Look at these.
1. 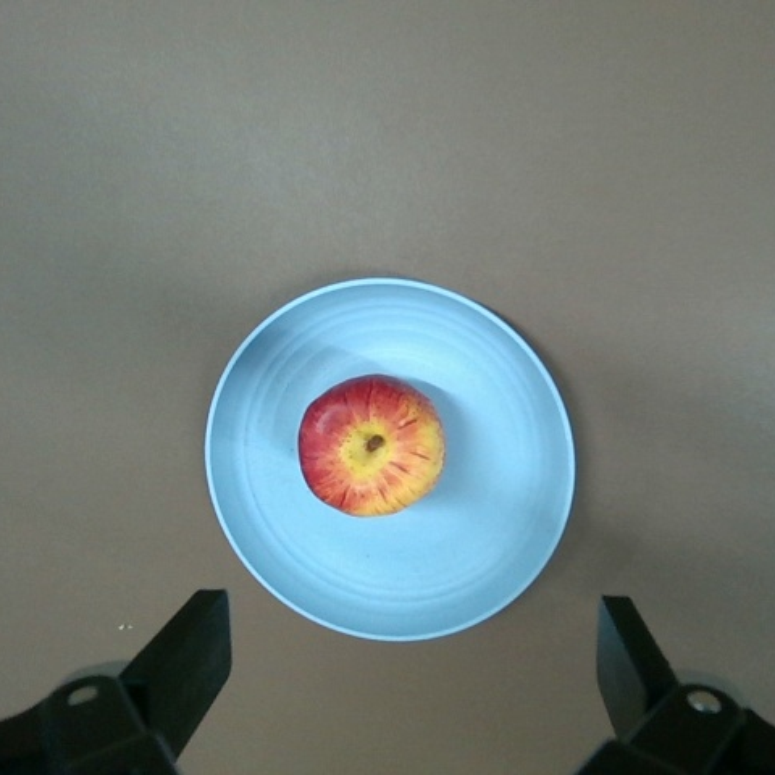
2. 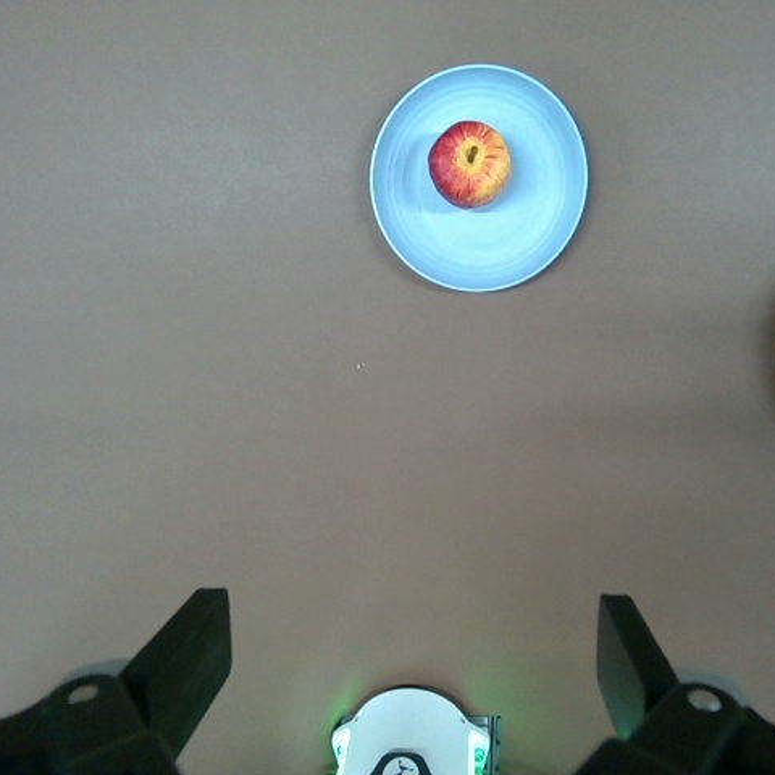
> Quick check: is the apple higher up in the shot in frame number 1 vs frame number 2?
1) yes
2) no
2)
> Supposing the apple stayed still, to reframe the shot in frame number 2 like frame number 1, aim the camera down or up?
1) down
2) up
2)
